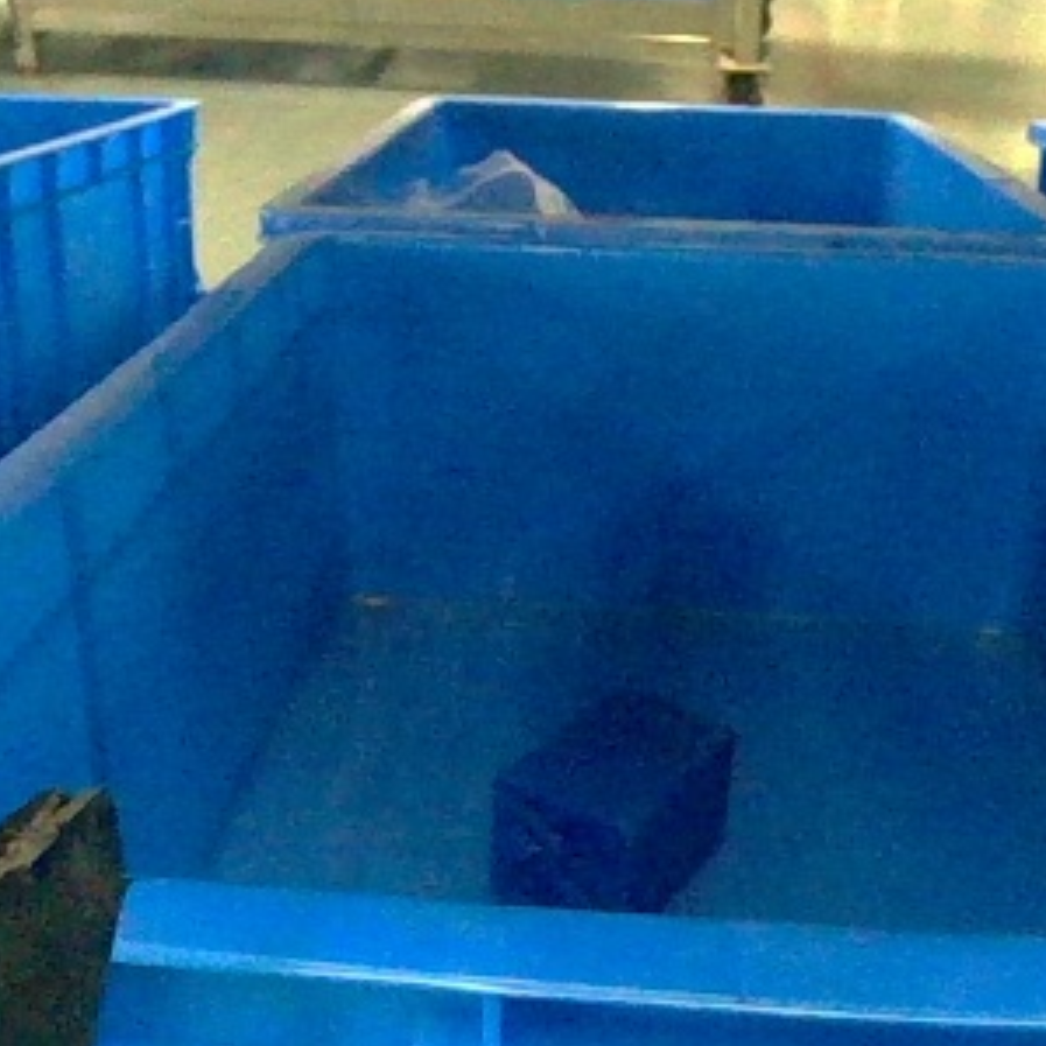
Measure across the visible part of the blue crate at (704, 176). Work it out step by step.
Real size ≈ 33.9 cm
Opposite edges: (342, 166), (1024, 186)
Size in pixels = √((1024 − 342)² + (186 − 166)²) = 682 px
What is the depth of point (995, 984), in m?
0.157
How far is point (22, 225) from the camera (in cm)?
73.0
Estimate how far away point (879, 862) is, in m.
0.446
